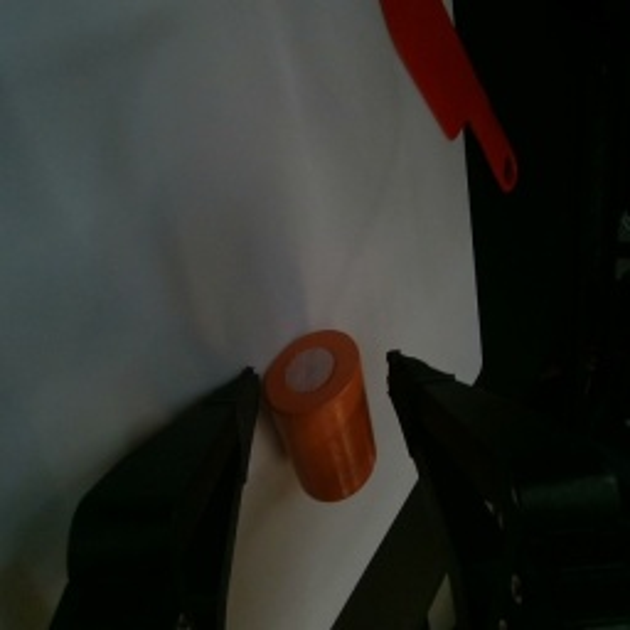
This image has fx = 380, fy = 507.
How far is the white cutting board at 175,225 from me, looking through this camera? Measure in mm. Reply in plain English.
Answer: 118 mm.
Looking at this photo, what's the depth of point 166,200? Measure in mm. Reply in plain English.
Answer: Around 115 mm.
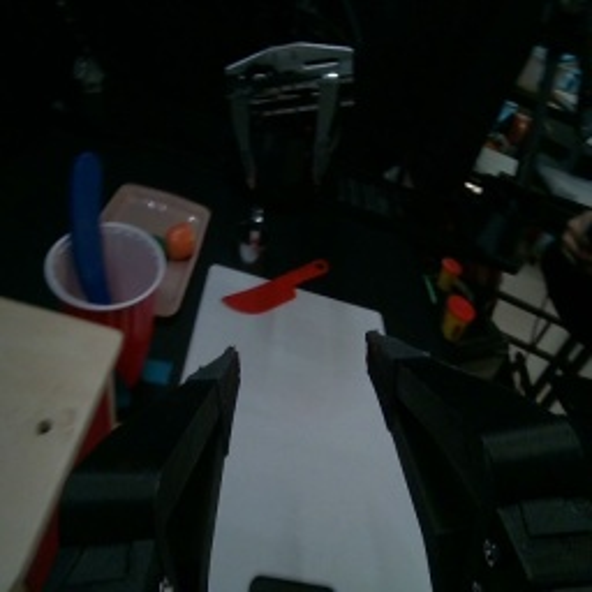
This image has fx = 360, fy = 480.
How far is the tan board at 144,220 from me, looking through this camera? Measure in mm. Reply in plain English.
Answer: 560 mm.
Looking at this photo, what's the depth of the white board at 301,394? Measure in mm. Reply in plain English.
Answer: Around 437 mm.
